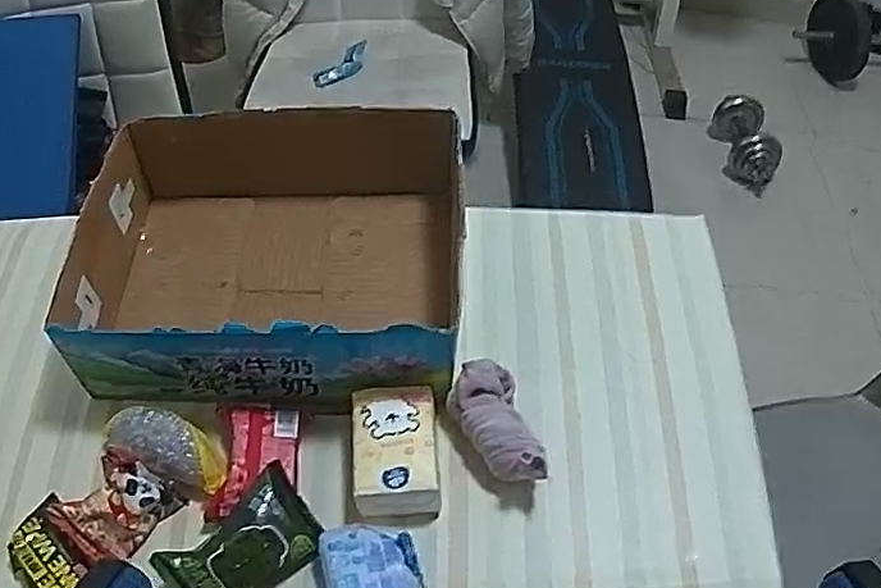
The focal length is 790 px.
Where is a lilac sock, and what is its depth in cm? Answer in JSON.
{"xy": [479, 402], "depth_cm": 64.3}
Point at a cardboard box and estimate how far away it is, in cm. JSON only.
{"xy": [251, 259], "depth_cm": 76.4}
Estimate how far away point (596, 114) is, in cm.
183.3
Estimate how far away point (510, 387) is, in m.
0.663
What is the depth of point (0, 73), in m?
1.091
